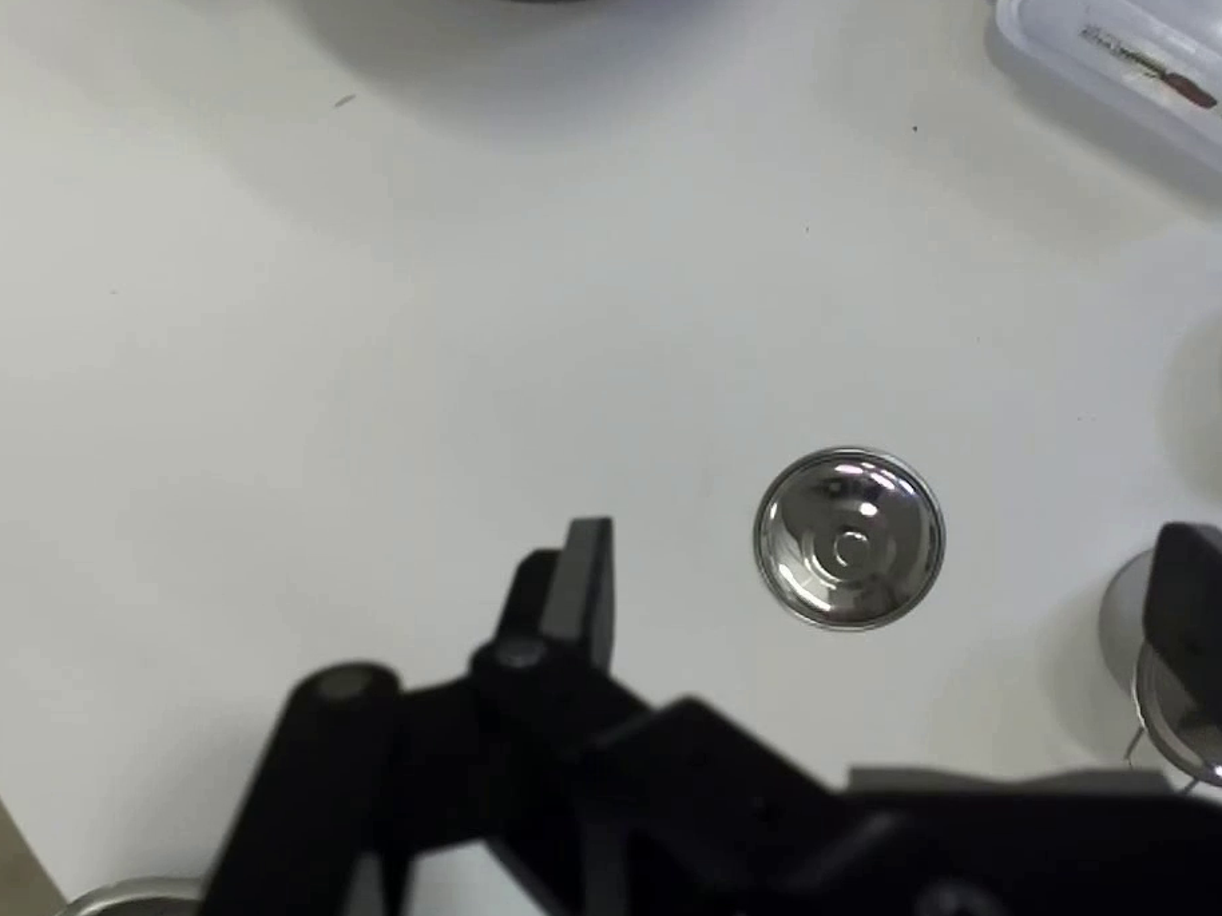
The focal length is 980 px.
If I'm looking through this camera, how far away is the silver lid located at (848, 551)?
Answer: Roughly 49.4 centimeters
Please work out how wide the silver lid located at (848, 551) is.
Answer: Roughly 9.5 centimeters
